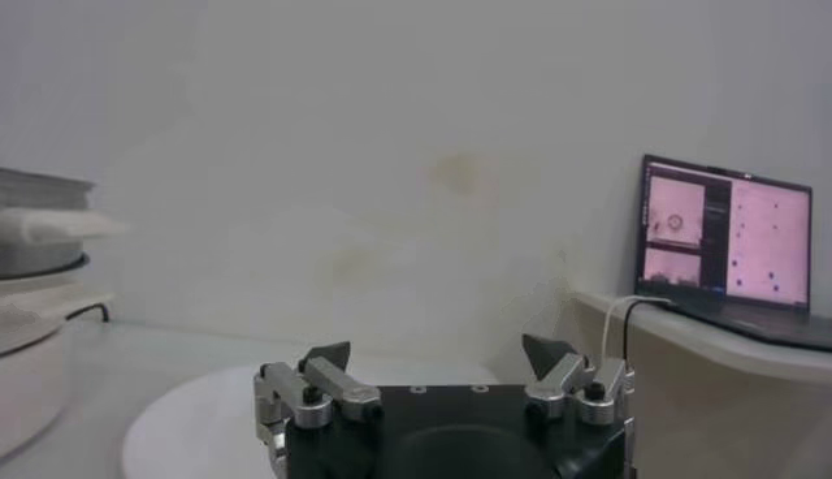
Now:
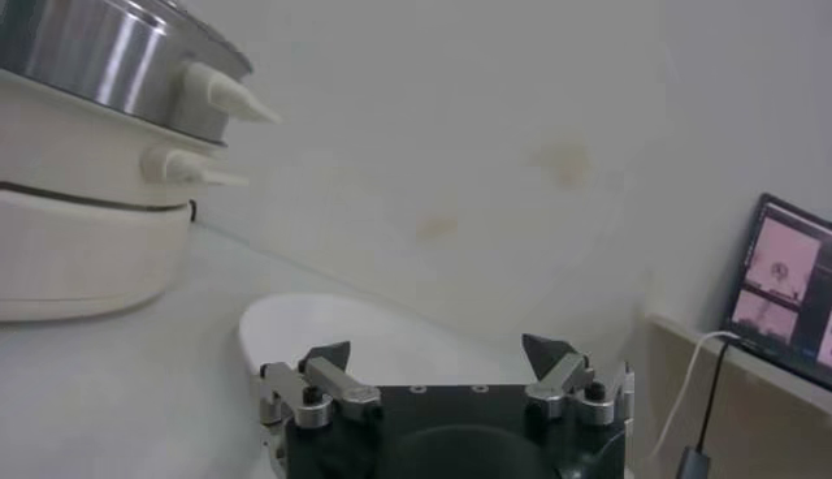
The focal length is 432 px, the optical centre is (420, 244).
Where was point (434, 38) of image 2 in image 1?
[301, 86]
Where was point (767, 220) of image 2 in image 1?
[653, 179]
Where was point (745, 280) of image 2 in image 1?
[647, 238]
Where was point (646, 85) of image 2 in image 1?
[511, 83]
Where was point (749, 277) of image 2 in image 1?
[650, 235]
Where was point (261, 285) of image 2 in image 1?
[179, 372]
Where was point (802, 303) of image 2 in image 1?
[702, 246]
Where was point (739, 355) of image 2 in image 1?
[643, 318]
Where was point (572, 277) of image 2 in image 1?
[492, 277]
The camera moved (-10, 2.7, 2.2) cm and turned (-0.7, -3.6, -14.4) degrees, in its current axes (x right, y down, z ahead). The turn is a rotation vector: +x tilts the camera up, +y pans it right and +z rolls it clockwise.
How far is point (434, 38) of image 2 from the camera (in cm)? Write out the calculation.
In image 1: (301, 86)
Lens distortion: small
Without the rotation = (301, 86) rotated by (0.7, 3.6, 14.4) degrees = (372, 61)
Disparity in x = 372 - 434 = -62 px
Pixels from centre = 372 - 420 = -48 px
Depth = (focal length · move right - pixels from centre · move ahead) / disparity = (432 · (-10) - (-48) · 2.2) / (-62) = (-4320 - (-105.6)) / (-62) = -4214.4 / (-62) = 68.0 cm
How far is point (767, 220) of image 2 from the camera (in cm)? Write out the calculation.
In image 1: (653, 179)
Lens distortion: small
Without the rotation = (653, 179) rotated by (0.7, 3.6, 14.4) degrees = (699, 237)
Disparity in x = 699 - 767 = -68 px
Pixels from centre = 699 - 420 = 279 px
Depth = (focal length · move right - pixels from centre · move ahead) / disparity = (432 · (-10) - 279 · 2.2) / (-68) = (-4320 - 613.8) / (-68) = -4933.8 / (-68) = 72.6 cm
